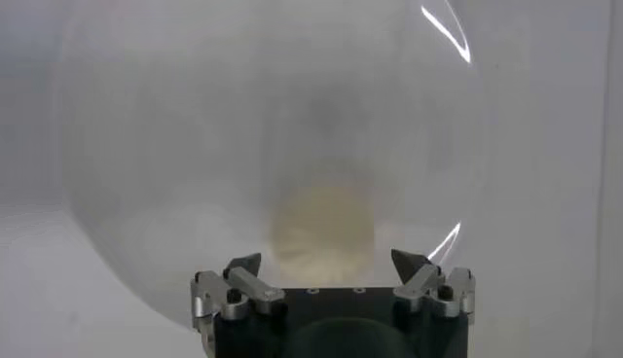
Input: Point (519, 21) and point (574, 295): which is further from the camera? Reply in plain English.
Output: As for point (519, 21) and point (574, 295), the farther away is point (574, 295).
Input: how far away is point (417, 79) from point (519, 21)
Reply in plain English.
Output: The real-world distance between point (519, 21) and point (417, 79) is approximately 13.3cm.
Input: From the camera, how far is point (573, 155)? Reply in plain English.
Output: Point (573, 155) lies at roughly 33.8cm from the camera.
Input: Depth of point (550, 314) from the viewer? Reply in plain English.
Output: Point (550, 314) is at a depth of 35.0cm.
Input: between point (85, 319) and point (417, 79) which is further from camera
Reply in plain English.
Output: From the camera's viewpoint, the farther of point (85, 319) and point (417, 79) is point (417, 79).
